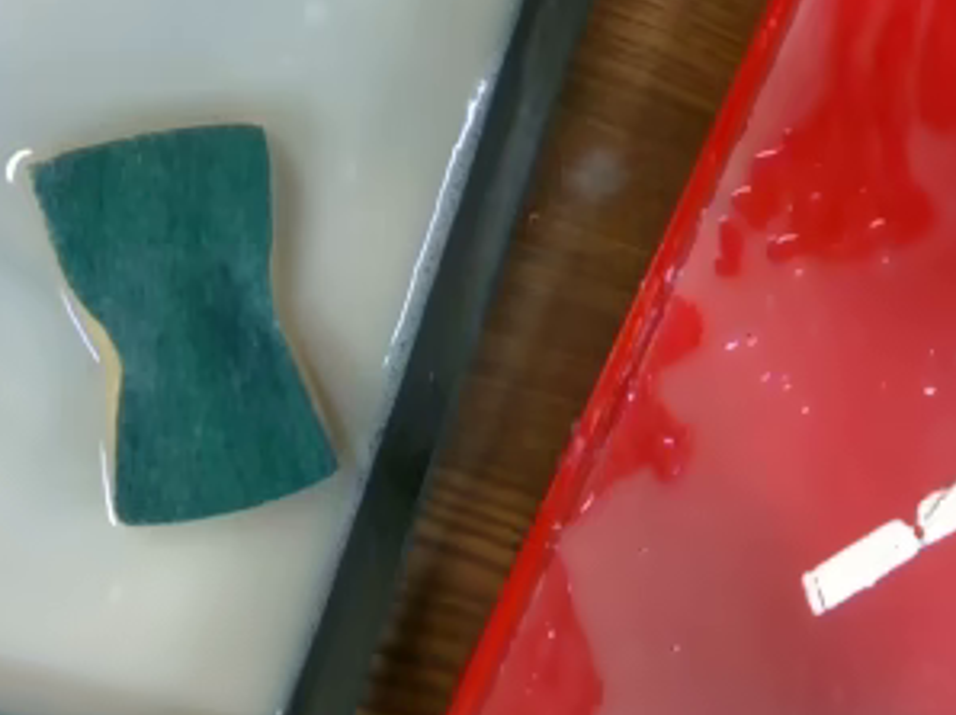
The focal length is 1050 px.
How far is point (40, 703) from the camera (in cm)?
25.9
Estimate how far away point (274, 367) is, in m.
0.27
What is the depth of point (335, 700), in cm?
27.2
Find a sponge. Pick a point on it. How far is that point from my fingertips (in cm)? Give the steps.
Where the fingertips would meet: at (451, 678), depth: about 9.5 cm
Sponge: at (155, 200), depth: about 25.9 cm
Ahead = object depth - fingertip depth = 25.9 - 9.5 = 16.4 cm
Right of the fingertips: about -7.5 cm
Down from the fingertips: about -6.1 cm
Total distance = sqrt(ahead^2 + right^2 + down^2) = sqrt(16.4^2 + (-7.5)^2 + (-6.1)^2) = 19.0 cm
